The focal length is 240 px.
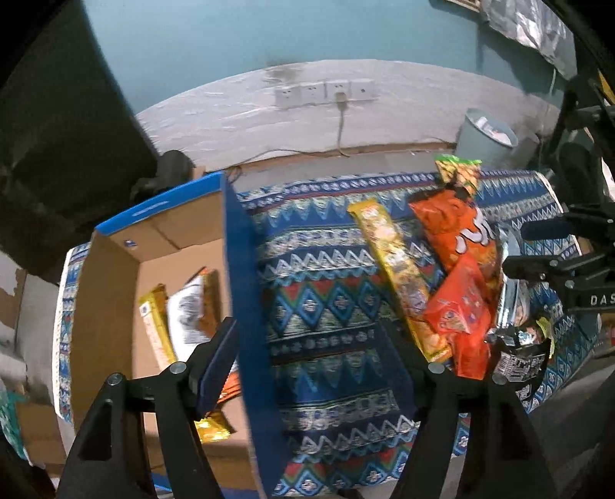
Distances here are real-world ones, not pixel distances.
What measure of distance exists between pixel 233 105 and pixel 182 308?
0.728 meters

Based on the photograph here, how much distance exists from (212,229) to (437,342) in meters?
0.315

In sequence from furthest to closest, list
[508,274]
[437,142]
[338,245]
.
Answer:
[437,142]
[338,245]
[508,274]

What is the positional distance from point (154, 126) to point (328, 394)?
37.50 inches

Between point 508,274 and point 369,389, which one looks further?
point 369,389

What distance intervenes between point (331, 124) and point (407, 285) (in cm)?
75.4

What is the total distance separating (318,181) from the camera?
12.97 inches

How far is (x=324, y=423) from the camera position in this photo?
19.4 cm

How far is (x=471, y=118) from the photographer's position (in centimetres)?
58.7

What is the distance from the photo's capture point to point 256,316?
0.762 feet

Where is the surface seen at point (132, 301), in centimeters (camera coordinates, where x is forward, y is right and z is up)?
(29.3, -27.4, -6.8)

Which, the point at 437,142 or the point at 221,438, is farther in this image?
the point at 437,142

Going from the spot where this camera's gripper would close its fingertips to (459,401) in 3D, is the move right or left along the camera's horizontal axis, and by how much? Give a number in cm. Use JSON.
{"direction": "right", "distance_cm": 5.2}

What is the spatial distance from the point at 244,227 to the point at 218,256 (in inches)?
3.22

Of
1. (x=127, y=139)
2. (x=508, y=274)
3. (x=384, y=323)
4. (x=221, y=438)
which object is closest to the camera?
(x=384, y=323)

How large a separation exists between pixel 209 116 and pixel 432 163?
91.3 cm

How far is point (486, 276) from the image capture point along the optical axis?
22.4 centimetres

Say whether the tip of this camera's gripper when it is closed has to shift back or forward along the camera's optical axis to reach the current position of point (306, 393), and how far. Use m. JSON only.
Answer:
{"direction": "forward", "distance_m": 0.083}

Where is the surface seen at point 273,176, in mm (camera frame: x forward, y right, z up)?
(890, -131, 324)

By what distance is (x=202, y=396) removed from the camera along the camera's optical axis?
63 mm

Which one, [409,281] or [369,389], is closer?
[369,389]

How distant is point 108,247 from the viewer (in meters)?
0.262

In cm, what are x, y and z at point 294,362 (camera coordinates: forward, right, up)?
(23.3, -1.2, -11.0)

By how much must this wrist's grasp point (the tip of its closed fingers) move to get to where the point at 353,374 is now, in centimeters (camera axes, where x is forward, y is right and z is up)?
(9.3, 4.9, -8.7)

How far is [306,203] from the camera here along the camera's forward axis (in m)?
0.318

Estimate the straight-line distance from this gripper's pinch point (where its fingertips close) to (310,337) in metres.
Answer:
0.121

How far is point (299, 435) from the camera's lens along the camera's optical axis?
0.637ft
